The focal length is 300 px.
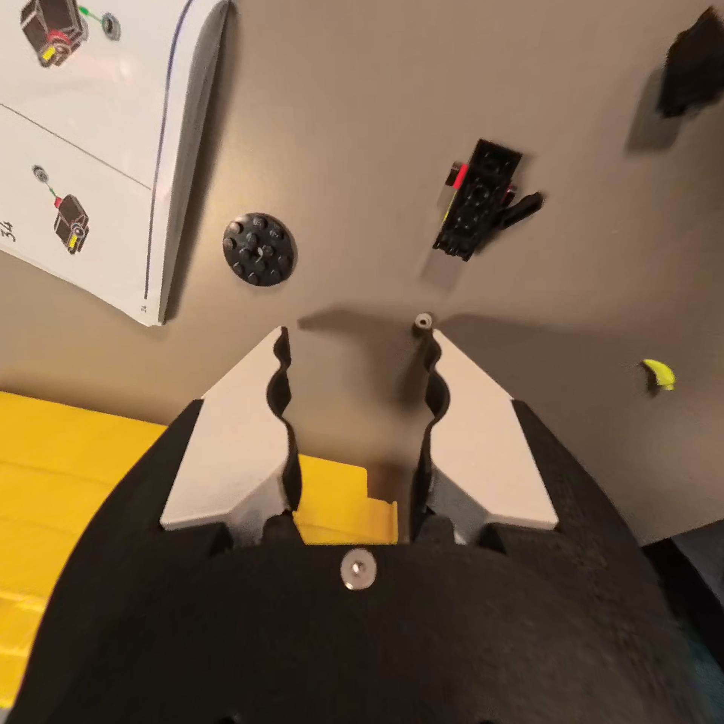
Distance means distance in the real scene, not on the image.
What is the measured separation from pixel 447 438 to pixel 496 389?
29 mm

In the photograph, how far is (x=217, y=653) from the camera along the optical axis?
41 millimetres

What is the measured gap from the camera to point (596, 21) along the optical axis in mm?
96

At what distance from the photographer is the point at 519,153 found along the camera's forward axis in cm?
10.5

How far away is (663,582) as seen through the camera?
31.9cm

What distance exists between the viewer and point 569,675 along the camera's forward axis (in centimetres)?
4.0

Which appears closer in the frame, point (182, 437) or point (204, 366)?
point (182, 437)

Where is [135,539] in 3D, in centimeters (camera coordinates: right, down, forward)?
(-4.3, 3.4, 5.8)

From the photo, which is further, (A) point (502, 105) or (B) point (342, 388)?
(B) point (342, 388)

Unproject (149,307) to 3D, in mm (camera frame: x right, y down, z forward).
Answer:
(-104, -27, 149)

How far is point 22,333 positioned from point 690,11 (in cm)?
32.2

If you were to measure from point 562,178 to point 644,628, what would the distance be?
13.7 centimetres

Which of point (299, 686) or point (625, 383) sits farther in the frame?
point (625, 383)

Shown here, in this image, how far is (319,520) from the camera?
0.534 ft

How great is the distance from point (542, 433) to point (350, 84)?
0.435ft

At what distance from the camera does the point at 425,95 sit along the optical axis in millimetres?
109

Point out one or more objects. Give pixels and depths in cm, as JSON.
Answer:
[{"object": "open instruction booklet", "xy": [78, 137], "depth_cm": 11.4}, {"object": "black round studded plate", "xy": [259, 249], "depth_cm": 13.9}, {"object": "grey table", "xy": [391, 98], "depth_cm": 11.0}, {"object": "yellow bin", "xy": [78, 489], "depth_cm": 15.1}]

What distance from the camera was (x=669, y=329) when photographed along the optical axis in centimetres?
14.3
